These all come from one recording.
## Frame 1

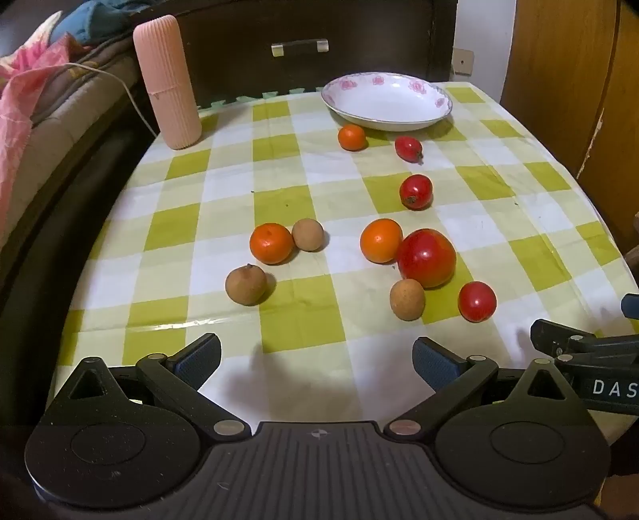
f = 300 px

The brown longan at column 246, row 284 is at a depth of 198 mm.
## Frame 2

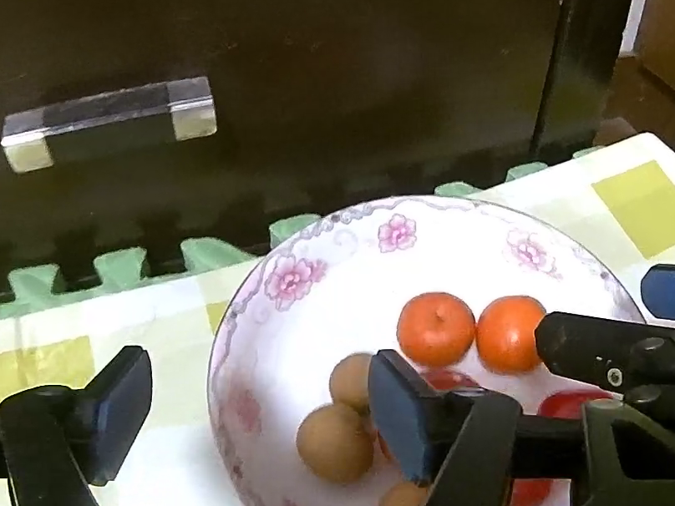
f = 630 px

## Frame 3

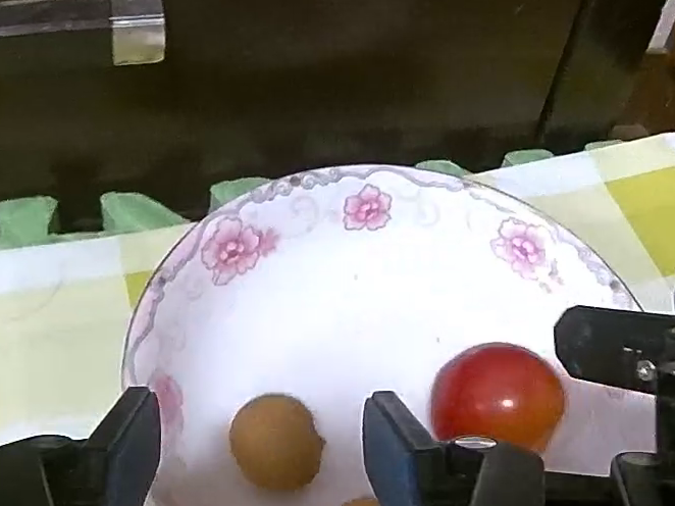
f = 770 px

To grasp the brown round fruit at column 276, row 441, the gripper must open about 26 mm.
